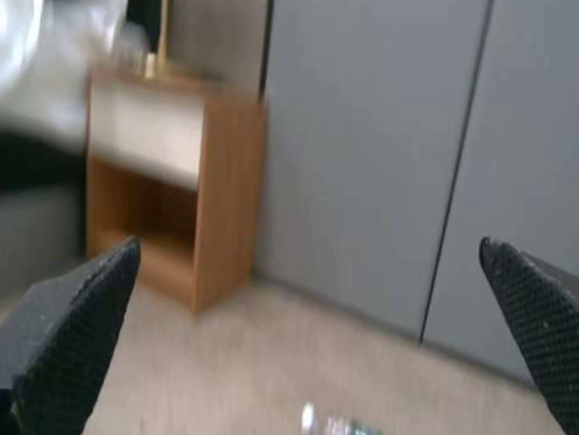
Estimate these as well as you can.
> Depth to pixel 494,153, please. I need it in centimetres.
About 92.1 centimetres
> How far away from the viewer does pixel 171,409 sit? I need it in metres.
About 0.711 metres
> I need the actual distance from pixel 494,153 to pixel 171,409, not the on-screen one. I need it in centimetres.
About 82.1 centimetres
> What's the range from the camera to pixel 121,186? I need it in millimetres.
About 1168 millimetres
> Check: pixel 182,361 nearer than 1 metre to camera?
Yes
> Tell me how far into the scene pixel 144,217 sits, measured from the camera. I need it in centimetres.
About 126.7 centimetres
